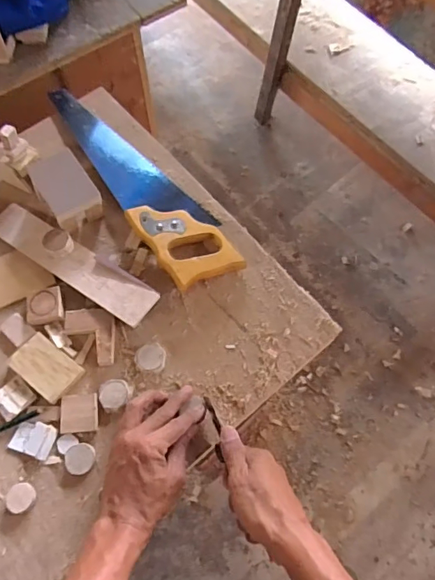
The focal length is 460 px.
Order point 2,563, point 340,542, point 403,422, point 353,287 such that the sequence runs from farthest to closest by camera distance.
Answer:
point 353,287 → point 403,422 → point 340,542 → point 2,563

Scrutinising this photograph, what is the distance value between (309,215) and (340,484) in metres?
0.825

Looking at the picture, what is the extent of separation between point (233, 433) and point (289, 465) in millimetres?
845

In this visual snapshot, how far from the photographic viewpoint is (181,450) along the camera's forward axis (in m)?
0.500

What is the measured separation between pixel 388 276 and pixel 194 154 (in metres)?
0.768

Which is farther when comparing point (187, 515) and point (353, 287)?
point (353, 287)

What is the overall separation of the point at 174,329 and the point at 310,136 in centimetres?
126.1

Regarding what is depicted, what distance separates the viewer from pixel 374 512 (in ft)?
3.909

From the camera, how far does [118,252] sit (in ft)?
2.026

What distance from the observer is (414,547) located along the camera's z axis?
45.50 inches

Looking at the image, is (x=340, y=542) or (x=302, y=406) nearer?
(x=340, y=542)

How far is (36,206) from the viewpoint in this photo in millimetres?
639

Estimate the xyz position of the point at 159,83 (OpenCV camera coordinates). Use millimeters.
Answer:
(-213, -763, 1712)

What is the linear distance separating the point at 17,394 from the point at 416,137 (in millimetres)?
1587

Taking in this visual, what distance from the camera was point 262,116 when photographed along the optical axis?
1.591 m

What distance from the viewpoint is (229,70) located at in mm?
1717

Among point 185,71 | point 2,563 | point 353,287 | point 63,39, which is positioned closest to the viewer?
point 2,563

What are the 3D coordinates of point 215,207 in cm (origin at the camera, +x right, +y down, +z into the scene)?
(-0.3, -11.4, 64.3)

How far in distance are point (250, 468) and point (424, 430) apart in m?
0.994

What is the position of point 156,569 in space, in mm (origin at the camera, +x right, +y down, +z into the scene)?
(-152, 697, 1158)

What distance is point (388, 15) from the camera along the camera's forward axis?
3.428 feet

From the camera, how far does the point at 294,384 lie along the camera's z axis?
4.318ft

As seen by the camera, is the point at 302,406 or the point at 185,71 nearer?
the point at 302,406
